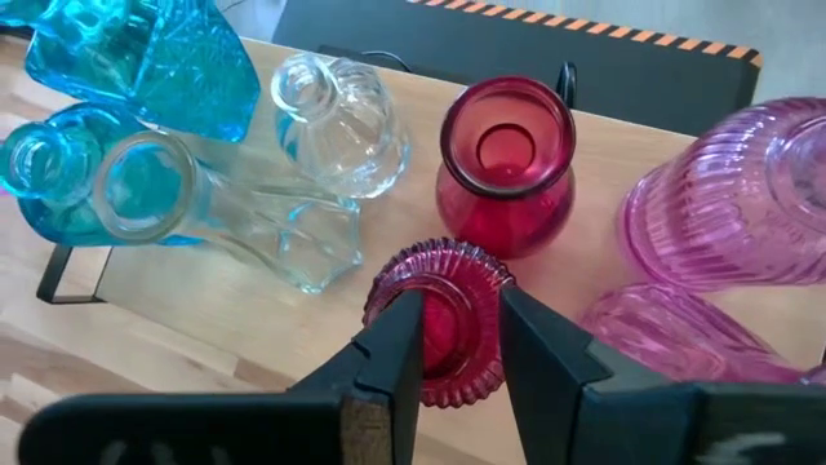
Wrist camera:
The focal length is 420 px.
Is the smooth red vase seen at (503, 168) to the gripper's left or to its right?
Right, judging by the image.
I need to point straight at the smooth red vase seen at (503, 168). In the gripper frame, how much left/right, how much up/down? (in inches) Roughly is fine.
Move the gripper 1 in right and 1 in up.
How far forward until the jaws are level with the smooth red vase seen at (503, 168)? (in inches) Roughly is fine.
2 in ahead.
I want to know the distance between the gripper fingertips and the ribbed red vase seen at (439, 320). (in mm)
I estimate 7 mm.
